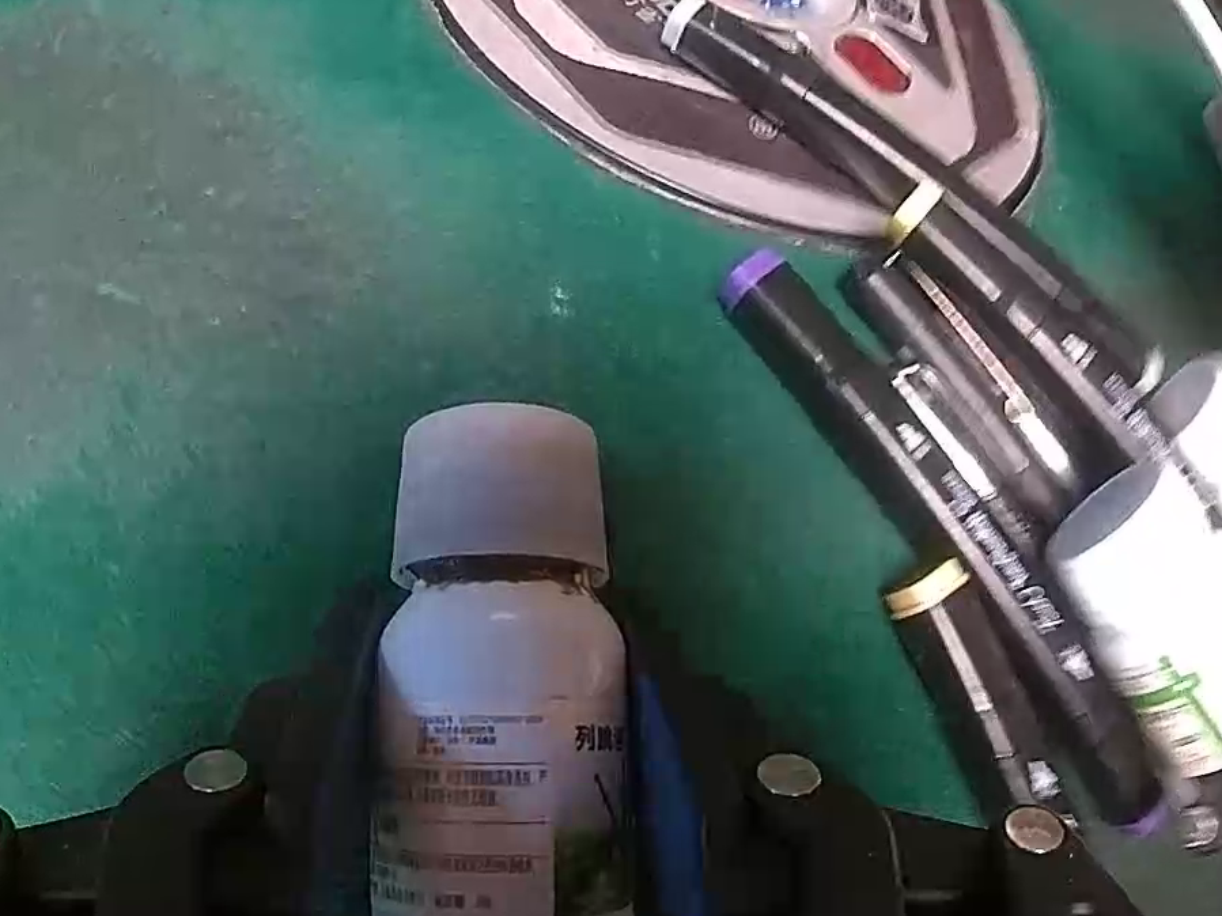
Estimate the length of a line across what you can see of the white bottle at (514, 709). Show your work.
Real size ≈ 3.0 cm
Opposite edges: (374, 709), (630, 709)
Apparent size = 630 - 374 = 256 px
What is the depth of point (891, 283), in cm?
15.5
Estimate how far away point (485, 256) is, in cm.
16.0
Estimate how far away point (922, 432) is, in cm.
14.0
